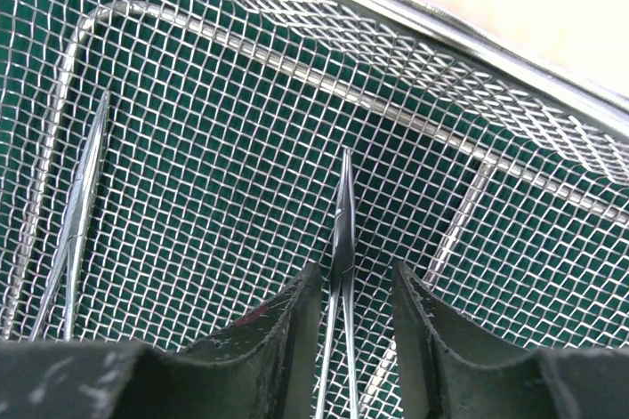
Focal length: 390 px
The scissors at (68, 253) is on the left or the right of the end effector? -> left
